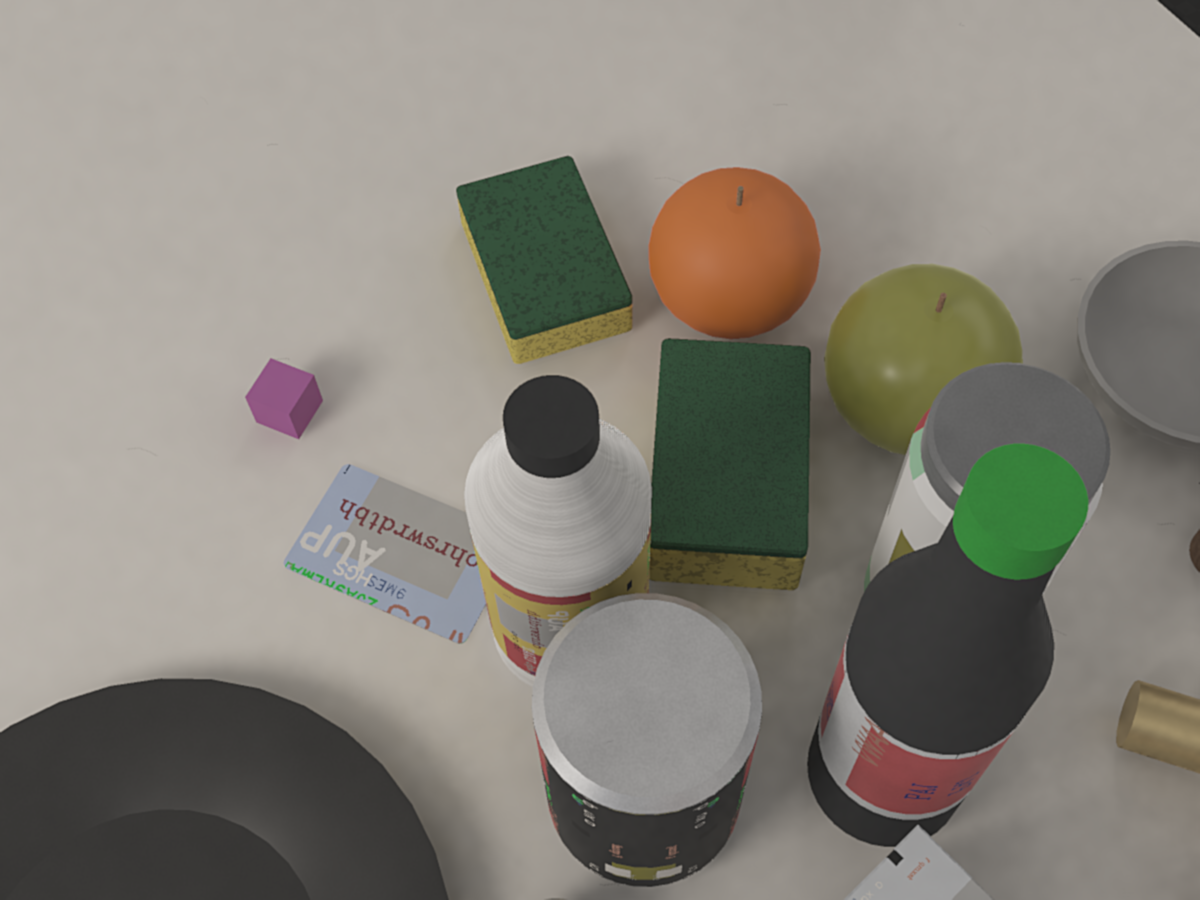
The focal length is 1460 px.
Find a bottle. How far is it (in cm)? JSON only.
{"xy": [555, 517], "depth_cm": 46.8}
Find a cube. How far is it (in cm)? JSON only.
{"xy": [284, 398], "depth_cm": 62.5}
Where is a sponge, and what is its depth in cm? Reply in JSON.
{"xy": [544, 259], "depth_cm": 65.2}
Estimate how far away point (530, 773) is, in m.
0.566
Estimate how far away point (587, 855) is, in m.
0.525
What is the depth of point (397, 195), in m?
0.705
